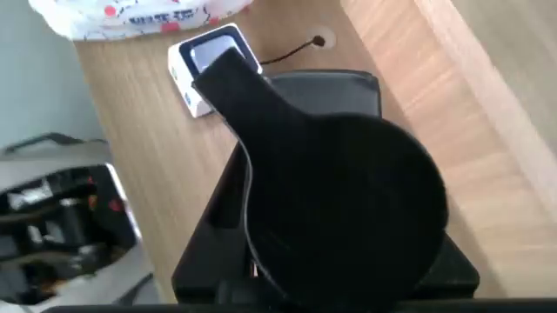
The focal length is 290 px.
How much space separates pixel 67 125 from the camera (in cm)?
100.8

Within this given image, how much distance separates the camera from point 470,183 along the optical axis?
39.5 centimetres

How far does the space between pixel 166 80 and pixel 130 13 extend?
0.330ft

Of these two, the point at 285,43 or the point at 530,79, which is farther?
the point at 285,43

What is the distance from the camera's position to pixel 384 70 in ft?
1.554

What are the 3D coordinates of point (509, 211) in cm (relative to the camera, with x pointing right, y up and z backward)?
(30.8, -7.7, -36.9)

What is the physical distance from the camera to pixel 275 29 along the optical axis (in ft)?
1.678

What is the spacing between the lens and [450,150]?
408 millimetres

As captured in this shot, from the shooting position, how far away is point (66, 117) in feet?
3.334

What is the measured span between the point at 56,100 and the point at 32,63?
17.5 cm

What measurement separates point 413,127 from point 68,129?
3.657 ft

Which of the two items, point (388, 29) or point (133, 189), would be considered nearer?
point (133, 189)

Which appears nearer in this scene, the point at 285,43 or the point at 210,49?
the point at 210,49

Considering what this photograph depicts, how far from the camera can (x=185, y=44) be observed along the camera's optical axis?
0.384 metres

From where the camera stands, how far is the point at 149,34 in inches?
17.14

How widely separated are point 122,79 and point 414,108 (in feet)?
1.437

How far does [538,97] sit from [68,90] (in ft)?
4.263

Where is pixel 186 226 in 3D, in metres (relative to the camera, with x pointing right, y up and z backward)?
(-0.115, -0.093, -0.362)

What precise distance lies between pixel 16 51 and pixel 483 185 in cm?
146.9

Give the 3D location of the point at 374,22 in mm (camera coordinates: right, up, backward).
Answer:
(161, 218, -464)

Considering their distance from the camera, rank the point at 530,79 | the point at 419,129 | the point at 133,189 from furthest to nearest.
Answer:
1. the point at 419,129
2. the point at 133,189
3. the point at 530,79

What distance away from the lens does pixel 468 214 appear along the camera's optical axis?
1.342 ft

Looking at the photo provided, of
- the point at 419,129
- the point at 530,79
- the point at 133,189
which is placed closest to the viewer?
the point at 530,79
